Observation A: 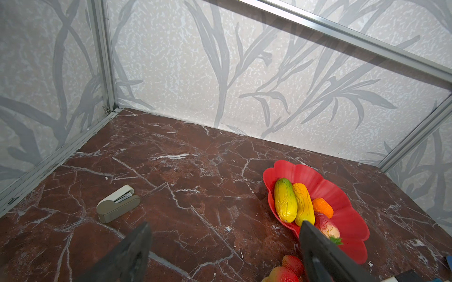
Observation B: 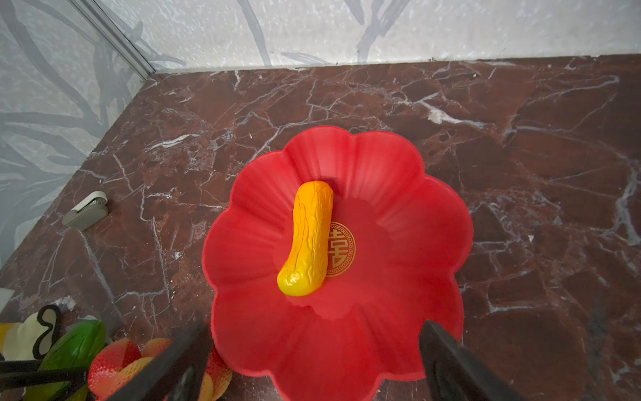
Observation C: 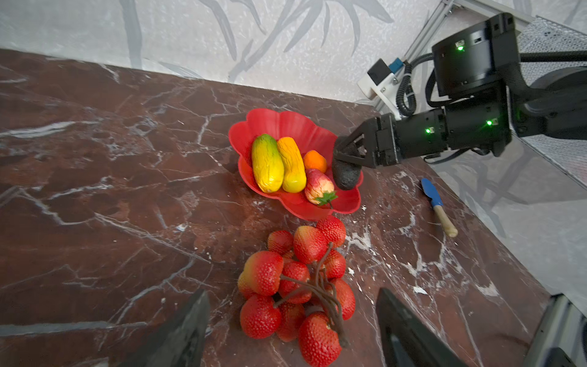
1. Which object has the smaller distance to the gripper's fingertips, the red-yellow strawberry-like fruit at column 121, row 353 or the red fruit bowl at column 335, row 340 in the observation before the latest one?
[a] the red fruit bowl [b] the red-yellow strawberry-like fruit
a
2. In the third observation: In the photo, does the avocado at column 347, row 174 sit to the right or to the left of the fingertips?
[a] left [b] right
b
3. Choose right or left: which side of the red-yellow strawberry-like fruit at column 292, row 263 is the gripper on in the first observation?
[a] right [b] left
b
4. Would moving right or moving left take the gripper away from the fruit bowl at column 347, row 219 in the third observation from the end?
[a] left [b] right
a
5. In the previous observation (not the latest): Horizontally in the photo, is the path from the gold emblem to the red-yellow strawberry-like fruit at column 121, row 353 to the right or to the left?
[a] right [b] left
b
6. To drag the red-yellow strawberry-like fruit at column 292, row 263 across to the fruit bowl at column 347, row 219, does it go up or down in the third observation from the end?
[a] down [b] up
b
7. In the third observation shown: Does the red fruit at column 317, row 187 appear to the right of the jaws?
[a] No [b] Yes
b
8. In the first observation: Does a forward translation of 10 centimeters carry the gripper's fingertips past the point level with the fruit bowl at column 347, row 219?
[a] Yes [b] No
b
